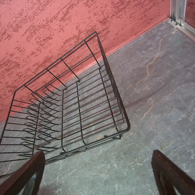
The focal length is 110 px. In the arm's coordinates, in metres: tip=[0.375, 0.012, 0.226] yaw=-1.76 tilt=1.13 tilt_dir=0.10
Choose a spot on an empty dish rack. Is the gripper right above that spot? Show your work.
Empty dish rack: pixel (61, 109)
Spot straight below the gripper: (144, 165)
Gap right in the picture: about -0.289 m
Gap up in the picture: about 0.197 m
Picture right, in the arm's axes = (cos(yaw), sin(yaw)) = (cos(-1.76), sin(-1.76)) = (-0.188, -0.982)
Picture up, in the arm's axes = (-sin(yaw), cos(yaw)) = (0.982, -0.188)
Move = gap right * picture right + gap up * picture up = -0.289 * (-0.188, -0.982) + 0.197 * (0.982, -0.188) = (0.248, 0.247) m
New position = tip + move = (0.375, 0.012) + (0.248, 0.247) = (0.623, 0.259) m
Distance to move = sqrt(0.248^2 + 0.247^2) = 0.350 m
Lined up (within 0.02 m)? 0.350 >= 0.02, so no
